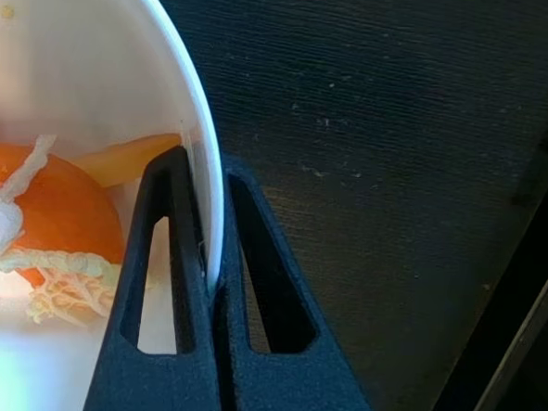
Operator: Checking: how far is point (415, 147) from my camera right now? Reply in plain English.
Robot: In this image, the depth of point (415, 147) is roughly 16.4 cm.
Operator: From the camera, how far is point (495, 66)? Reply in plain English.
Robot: The estimated depth of point (495, 66) from the camera is 15.9 cm.
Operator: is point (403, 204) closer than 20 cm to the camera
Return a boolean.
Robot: true
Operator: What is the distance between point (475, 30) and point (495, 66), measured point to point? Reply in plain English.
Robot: Between point (475, 30) and point (495, 66), the distance is 1.1 cm.
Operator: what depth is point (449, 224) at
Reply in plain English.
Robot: The picture puts point (449, 224) at a depth of 17.6 cm.
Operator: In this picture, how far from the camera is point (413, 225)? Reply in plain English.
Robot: The distance between the lens and point (413, 225) is 17.5 cm.
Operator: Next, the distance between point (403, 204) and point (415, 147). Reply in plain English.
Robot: From point (403, 204) to point (415, 147) it is 1.6 cm.
